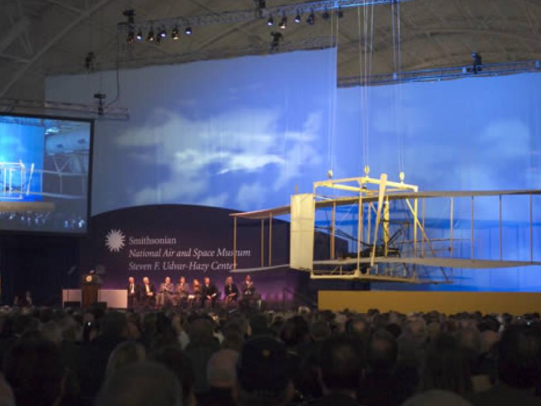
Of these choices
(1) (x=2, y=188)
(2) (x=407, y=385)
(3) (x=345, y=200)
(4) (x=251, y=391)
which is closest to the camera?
(4) (x=251, y=391)

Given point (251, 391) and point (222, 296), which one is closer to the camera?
point (251, 391)

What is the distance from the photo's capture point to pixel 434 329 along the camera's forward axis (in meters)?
6.59

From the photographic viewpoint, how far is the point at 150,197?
22762 mm

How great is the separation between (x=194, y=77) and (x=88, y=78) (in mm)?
3492

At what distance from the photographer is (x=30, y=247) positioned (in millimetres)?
23390

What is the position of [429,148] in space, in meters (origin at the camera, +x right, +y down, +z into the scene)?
(4.53, -1.54, 21.34)

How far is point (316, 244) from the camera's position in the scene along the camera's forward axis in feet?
69.3

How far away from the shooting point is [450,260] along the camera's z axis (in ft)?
40.8

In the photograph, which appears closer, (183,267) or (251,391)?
(251,391)

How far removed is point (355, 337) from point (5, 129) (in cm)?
1604

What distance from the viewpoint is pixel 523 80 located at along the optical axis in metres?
20.6

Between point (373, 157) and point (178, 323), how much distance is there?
14.8 metres

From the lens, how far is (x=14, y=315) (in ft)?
27.8

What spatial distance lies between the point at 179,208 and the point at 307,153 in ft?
14.1

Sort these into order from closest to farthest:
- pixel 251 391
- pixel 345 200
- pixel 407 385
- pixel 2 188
pixel 251 391, pixel 407 385, pixel 345 200, pixel 2 188

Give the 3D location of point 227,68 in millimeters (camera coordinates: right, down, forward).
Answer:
(-1309, -4077, 22690)

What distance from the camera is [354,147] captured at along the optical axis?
2151cm

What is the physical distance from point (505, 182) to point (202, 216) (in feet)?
28.6

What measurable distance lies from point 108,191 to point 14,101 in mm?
4395

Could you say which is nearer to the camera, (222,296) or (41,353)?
(41,353)

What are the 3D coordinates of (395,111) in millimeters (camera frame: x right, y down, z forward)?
(3625, -2640, 21678)

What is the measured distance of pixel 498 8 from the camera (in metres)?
25.1
